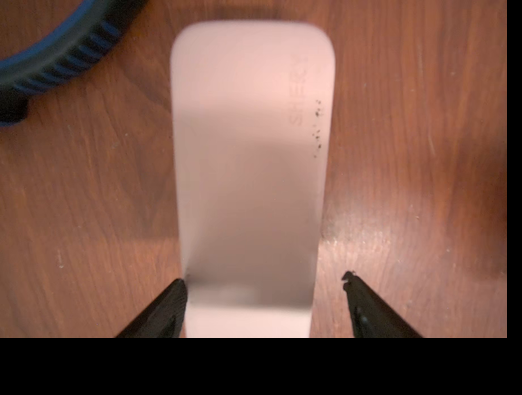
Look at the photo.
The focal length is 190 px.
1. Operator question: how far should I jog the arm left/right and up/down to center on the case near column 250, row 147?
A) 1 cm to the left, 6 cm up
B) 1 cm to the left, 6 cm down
A
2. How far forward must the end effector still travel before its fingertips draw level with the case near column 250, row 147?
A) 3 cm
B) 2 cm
B
